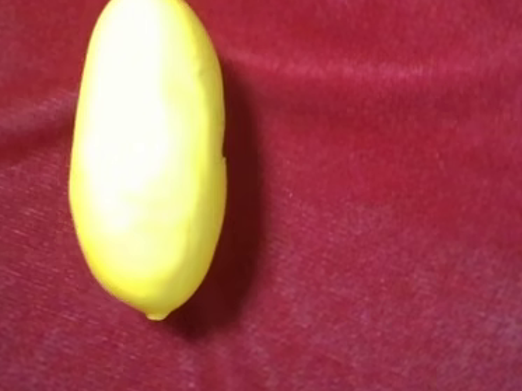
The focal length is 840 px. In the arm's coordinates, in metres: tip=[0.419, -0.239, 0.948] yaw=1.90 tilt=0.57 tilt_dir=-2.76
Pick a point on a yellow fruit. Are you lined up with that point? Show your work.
Yellow fruit: pixel (147, 184)
Spot straight below the gripper: (286, 299)
Error right in the image ≈ -0.047 m
Error up in the image ≈ 0.041 m
Image right, in the arm's axes = (cos(yaw), sin(yaw)) = (cos(1.90), sin(1.90)) = (-0.323, 0.946)
Image up, in the arm's axes = (-sin(yaw), cos(yaw)) = (-0.946, -0.323)
Move = error right × image right + error up × image up = -0.047 × (-0.323, 0.946) + 0.041 × (-0.946, -0.323) = (-0.024, -0.058) m
Target = tip + move = (0.419, -0.239) + (-0.024, -0.058) = (0.395, -0.297) m
Distance to move = √((-0.024)² + (-0.058)²) = 0.063 m
Lined up (within 0.02 m)? 0.063 ≥ 0.02, so no
